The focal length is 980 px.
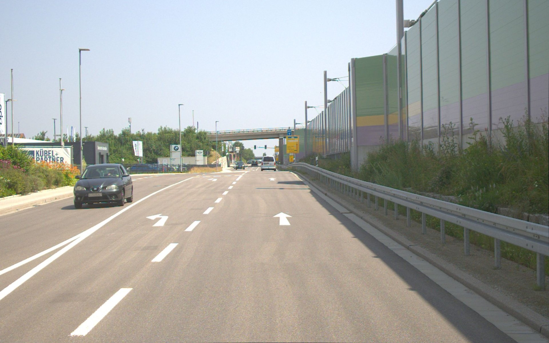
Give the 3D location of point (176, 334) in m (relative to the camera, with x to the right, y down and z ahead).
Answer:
(-0.84, 1.45, 8.59)

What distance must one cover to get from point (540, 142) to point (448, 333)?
12332 millimetres

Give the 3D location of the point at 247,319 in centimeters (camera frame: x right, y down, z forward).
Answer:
(-25, 145, 943)

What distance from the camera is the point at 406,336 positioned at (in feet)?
28.1

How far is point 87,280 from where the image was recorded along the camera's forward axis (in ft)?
41.2

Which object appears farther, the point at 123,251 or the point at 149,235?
the point at 149,235

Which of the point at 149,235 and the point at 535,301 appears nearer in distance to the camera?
the point at 535,301

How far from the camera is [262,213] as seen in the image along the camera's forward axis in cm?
2665

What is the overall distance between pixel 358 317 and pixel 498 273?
149 inches

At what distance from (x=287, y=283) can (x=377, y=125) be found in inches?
1526

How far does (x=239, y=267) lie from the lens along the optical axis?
13.9 meters

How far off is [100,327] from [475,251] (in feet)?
24.2

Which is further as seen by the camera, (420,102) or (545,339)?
(420,102)

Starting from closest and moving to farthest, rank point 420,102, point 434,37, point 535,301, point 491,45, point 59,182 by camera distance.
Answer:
1. point 535,301
2. point 491,45
3. point 434,37
4. point 420,102
5. point 59,182

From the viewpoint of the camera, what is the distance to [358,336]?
28.2ft

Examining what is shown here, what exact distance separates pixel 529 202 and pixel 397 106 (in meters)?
32.1

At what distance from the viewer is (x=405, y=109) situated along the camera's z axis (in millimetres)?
50020

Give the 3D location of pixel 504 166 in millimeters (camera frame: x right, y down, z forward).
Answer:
(4994, -42, 21074)

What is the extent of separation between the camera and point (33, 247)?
18243 mm

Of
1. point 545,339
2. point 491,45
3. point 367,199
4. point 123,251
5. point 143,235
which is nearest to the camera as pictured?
point 545,339

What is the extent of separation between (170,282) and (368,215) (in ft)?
44.6

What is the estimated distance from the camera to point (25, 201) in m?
36.0

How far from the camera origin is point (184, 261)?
47.9 feet
